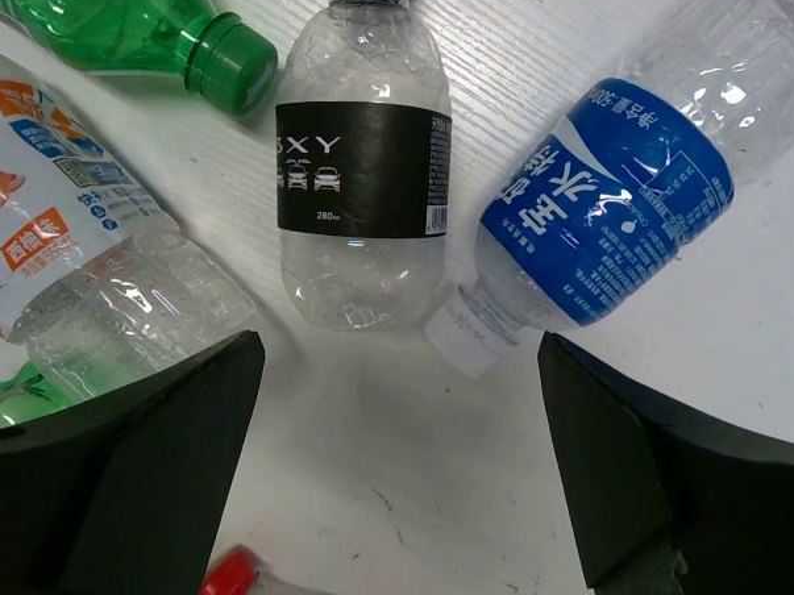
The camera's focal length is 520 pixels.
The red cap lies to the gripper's left.
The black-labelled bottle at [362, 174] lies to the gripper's left.
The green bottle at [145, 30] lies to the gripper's left.
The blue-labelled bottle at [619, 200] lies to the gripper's right.
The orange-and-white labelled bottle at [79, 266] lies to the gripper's left.
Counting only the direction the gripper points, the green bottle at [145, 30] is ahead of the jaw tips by 9.2cm.
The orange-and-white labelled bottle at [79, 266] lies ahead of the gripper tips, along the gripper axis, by 3.0cm.
